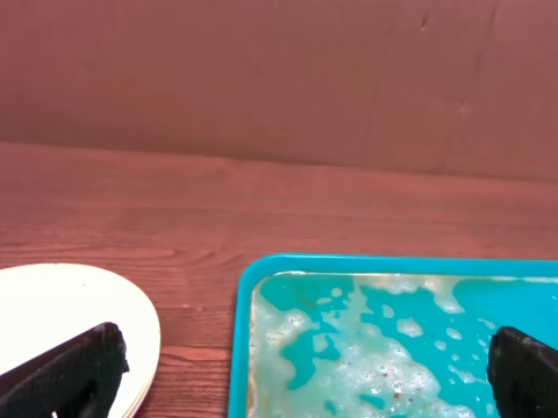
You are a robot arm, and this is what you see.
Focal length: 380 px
Checking alignment with the plates at x=28, y=319: does the arm go left or right? -> left
In gripper-forward terms, how far away is the plates at x=28, y=319 from the tips? [inches] -> Approximately 5.9 inches.
